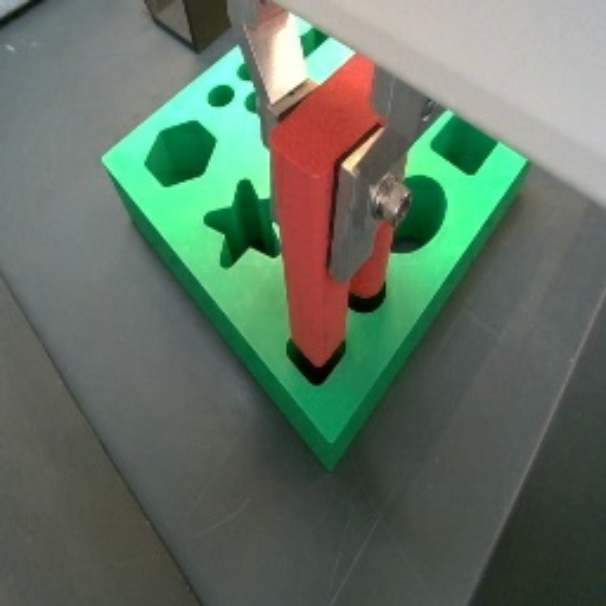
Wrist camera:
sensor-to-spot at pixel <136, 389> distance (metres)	0.254
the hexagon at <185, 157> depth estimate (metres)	0.303
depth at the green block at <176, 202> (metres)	0.252
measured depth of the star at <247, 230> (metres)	0.276
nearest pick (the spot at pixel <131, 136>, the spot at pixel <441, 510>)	spot at pixel <441, 510>
